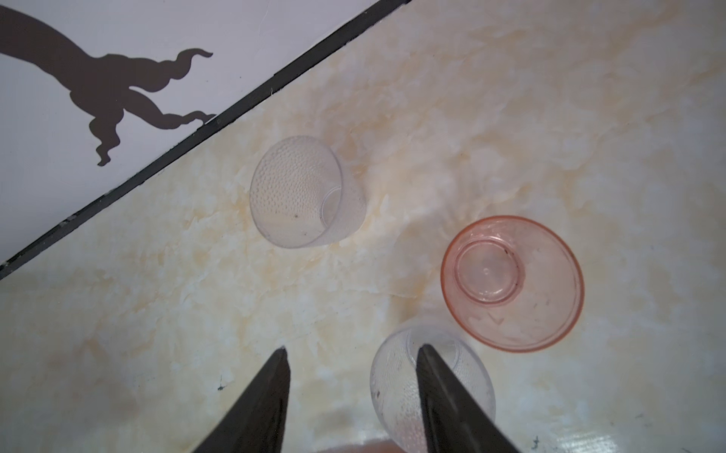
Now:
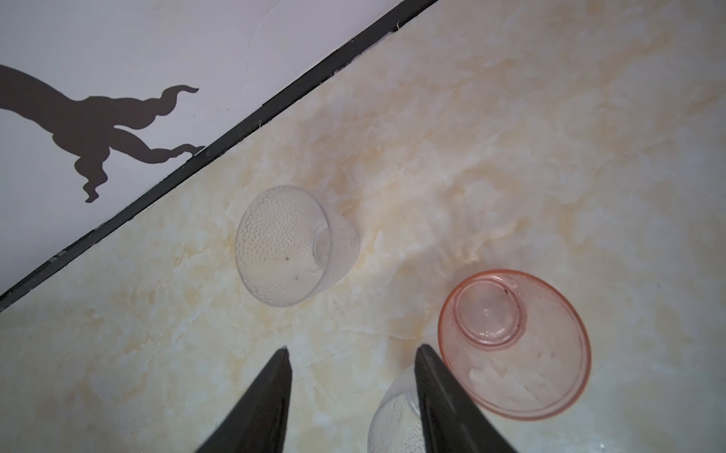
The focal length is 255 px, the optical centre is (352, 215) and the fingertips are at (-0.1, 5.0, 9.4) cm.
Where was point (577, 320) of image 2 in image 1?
[573, 261]
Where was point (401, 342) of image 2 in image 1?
[402, 300]
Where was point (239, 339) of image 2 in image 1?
[245, 298]
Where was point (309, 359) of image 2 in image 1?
[313, 317]
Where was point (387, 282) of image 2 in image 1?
[391, 244]
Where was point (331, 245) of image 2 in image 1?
[341, 203]
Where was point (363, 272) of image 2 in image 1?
[369, 235]
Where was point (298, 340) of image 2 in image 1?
[303, 299]
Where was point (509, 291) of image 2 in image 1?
[509, 251]
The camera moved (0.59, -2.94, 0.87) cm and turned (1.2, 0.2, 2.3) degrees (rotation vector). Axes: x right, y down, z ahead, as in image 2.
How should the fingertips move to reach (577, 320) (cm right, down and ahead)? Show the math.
Same point in image 1: (573, 261)
Lens distortion: small
With the camera's turn undone = (573, 261) rotated by (-1.2, -0.2, -2.3) degrees = (574, 257)
Shift in y = 257 - 320 = -63 px
Pixels from centre = 257 - 215 = 42 px
Depth = (focal length * move down - pixels from centre * move ahead) / shift = (255 * (-2.94) - 42 * 0.87) / (-63) = (-749.7 - 36.54) / (-63) = -786.24 / (-63) = 12.5 cm
Right of the camera ~ 11.1 cm
Down from the camera ~ 4.9 cm
Offset = (right, down, depth) - fingertips = (11.1, 4.9, 12.5) - (-0.1, 5.0, 9.4) = (11.2, -0.1, 3.1) cm
If I closed now, would that point be between the fingertips? no
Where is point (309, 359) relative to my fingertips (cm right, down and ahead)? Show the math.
Same point in image 1: (313, 317)
Lens distortion: small
With the camera's turn undone = (313, 317) rotated by (-1.2, -0.2, -2.3) degrees = (316, 325)
Shift in y = 325 - 359 = -34 px
Pixels from centre = 325 - 215 = 110 px
Depth = (focal length * move down - pixels from centre * move ahead) / shift = (255 * (-2.94) - 110 * 0.87) / (-34) = (-749.7 - 95.7) / (-34) = -845.4 / (-34) = 24.9 cm
Right of the camera ~ -4.2 cm
Down from the camera ~ 13.3 cm
Offset = (right, down, depth) - fingertips = (-4.2, 13.3, 24.9) - (-0.1, 5.0, 9.4) = (-4.1, 8.3, 15.5) cm
If I closed now, would that point be between the fingertips? no
